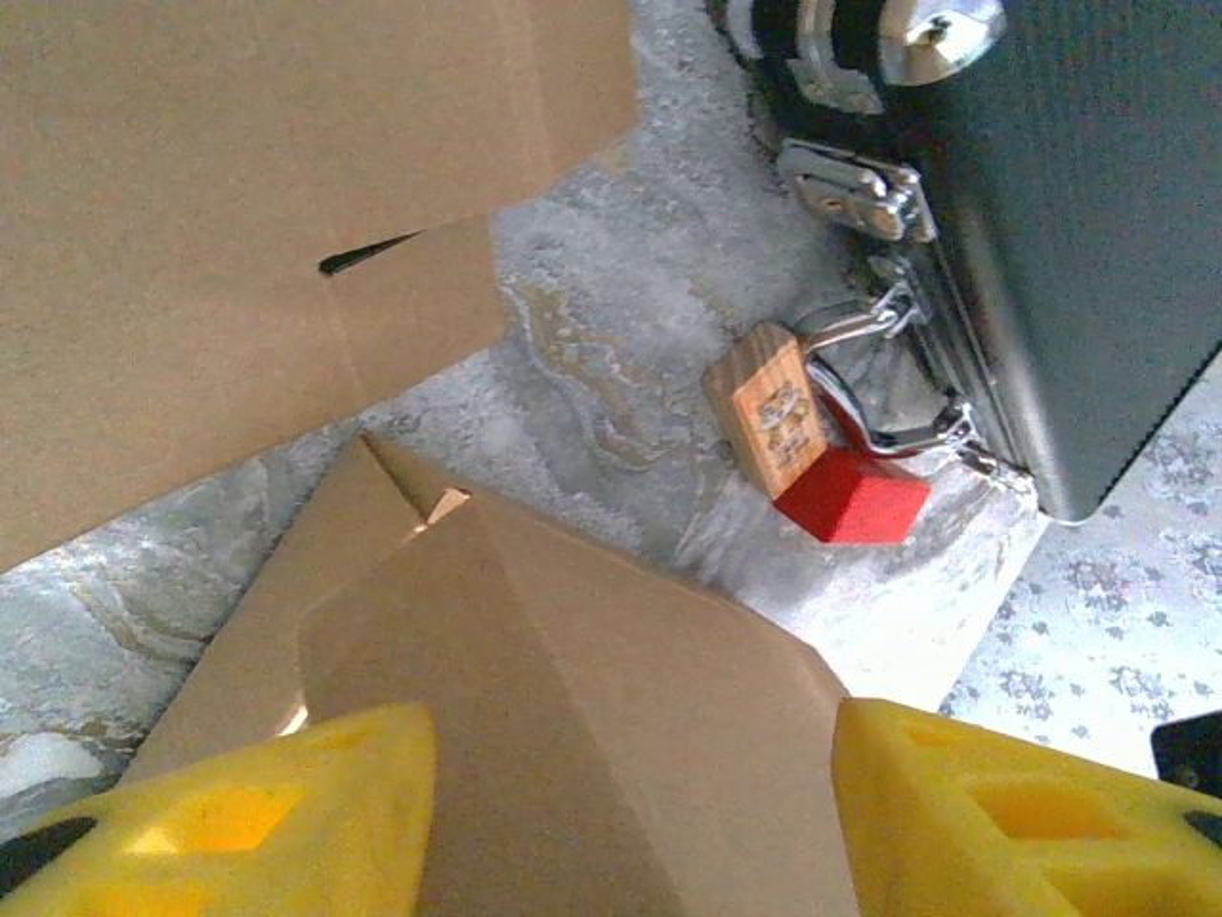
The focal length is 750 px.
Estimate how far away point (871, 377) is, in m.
0.297
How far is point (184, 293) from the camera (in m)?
0.128
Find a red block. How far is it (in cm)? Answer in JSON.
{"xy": [854, 497], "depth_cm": 27.3}
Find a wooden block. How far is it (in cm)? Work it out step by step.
Pixel: (757, 386)
Edge pixels: (725, 431), (810, 391)
Apparent span = sqrt((810 - 725)^2 + (431 - 391)^2) = 94 px
True span ≈ 3.1 cm
Distance from the camera = focal length * true span / apparent span = 750 * 3.1 / 94 = 24.7 cm
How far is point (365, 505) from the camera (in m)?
0.151
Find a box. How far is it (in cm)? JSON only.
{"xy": [197, 151], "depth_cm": 11.8}
